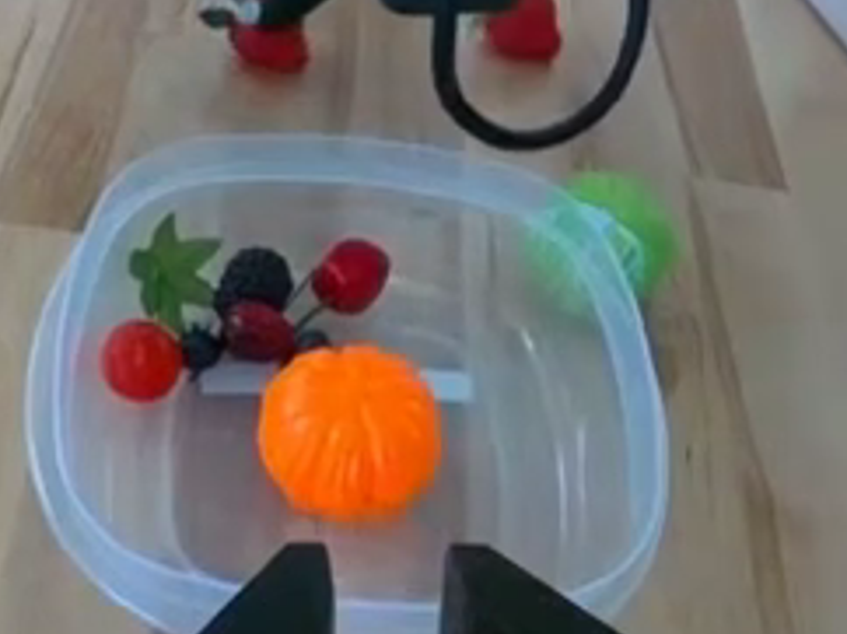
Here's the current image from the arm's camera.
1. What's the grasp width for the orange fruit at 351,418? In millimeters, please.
Around 50 millimeters, I'd say.
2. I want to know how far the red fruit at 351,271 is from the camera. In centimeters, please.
35.5 centimeters from the camera.
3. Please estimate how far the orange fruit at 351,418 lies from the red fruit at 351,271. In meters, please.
Somewhere around 0.062 meters.
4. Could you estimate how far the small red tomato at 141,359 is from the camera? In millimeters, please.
Somewhere near 343 millimeters.
